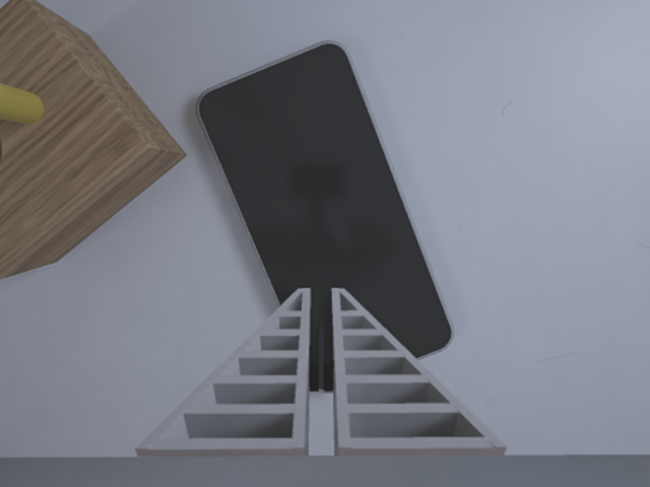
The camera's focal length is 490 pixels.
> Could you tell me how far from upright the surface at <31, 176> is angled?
90°
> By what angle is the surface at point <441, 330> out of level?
0°
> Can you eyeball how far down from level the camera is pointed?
83°
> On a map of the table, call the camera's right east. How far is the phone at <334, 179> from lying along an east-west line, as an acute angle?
68°
